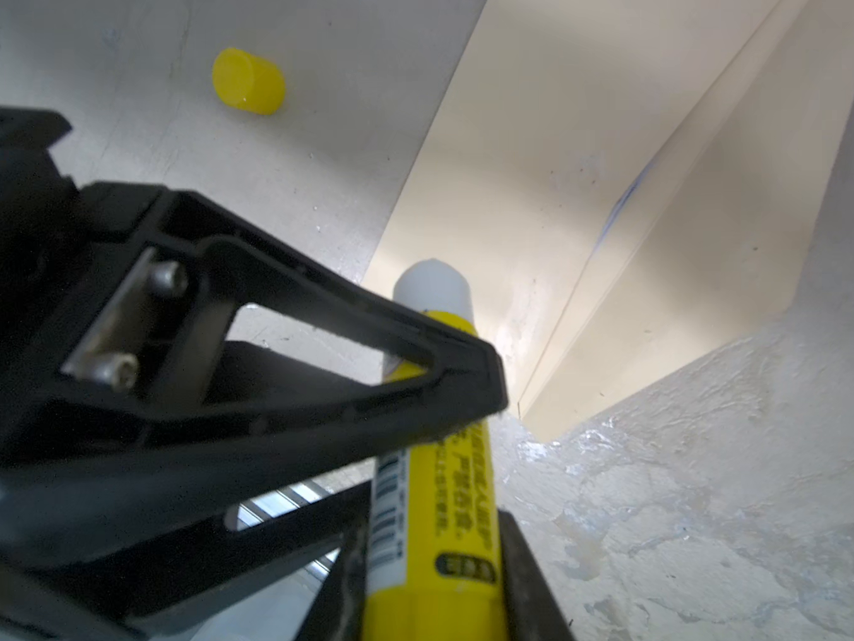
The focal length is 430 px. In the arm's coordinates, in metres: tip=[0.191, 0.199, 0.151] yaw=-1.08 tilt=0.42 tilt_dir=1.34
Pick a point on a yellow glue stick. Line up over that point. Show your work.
Yellow glue stick: pixel (436, 520)
Where the gripper would land: (510, 355)
Error right in the picture ≈ 0.006 m, after correcting for the viewing angle (in raw pixels, the point is left of the landing spot)
Error up in the picture ≈ 0.018 m, after correcting for the viewing angle (in raw pixels, the point is below the landing spot)
Picture right, in the arm's axes = (cos(yaw), sin(yaw)) = (cos(-1.08), sin(-1.08)) = (0.471, -0.882)
Picture up, in the arm's axes = (-sin(yaw), cos(yaw)) = (0.882, 0.471)
Move = error right × picture right + error up × picture up = 0.006 × (0.471, -0.882) + 0.018 × (0.882, 0.471) = (0.019, 0.003) m
Goal = tip + move = (0.191, 0.199) + (0.019, 0.003) = (0.210, 0.202) m
Distance to move = √(0.019² + 0.003²) = 0.019 m
Lined up to begin with (within 0.02 m)? 0.019 < 0.02, so yes
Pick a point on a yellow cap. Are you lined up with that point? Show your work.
Yellow cap: pixel (250, 81)
Where the gripper would land: (510, 355)
Error right in the picture ≈ -0.125 m
Error up in the picture ≈ 0.126 m
Picture right, in the arm's axes = (cos(yaw), sin(yaw)) = (cos(-1.08), sin(-1.08)) = (0.471, -0.882)
Picture up, in the arm's axes = (-sin(yaw), cos(yaw)) = (0.882, 0.471)
Move = error right × picture right + error up × picture up = -0.125 × (0.471, -0.882) + 0.126 × (0.882, 0.471) = (0.052, 0.170) m
Goal = tip + move = (0.191, 0.199) + (0.052, 0.170) = (0.243, 0.369) m
Distance to move = √(0.052² + 0.170²) = 0.178 m
Lined up (within 0.02 m)? 0.178 ≥ 0.02, so no
